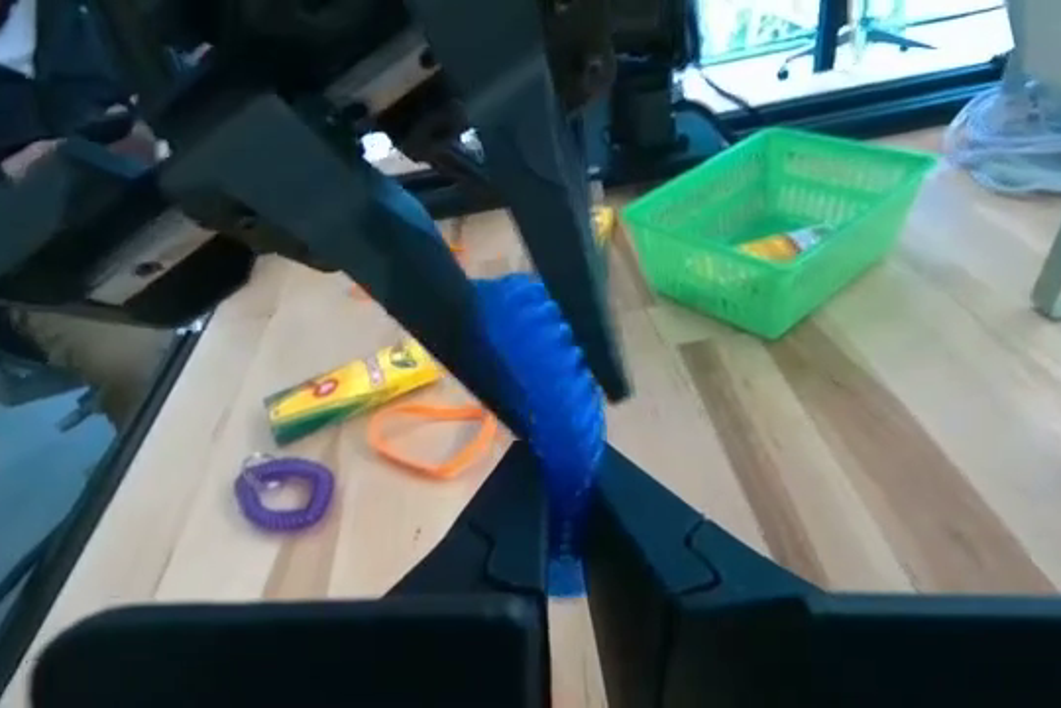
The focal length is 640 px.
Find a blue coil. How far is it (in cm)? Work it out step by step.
Pixel: (529, 333)
Opposite edges: (526, 439), (604, 419)
Apparent span = sqrt((604 - 526)^2 + (439 - 419)^2) = 81 px
Actual span: about 1.3 cm
Distance = focal length * actual span / apparent span = 640 * 1.3 / 81 = 10.3 cm
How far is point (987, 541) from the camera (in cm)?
23.6
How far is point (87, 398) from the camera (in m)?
1.18
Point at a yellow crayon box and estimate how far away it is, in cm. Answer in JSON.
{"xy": [368, 382], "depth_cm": 35.3}
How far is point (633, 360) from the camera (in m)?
0.35
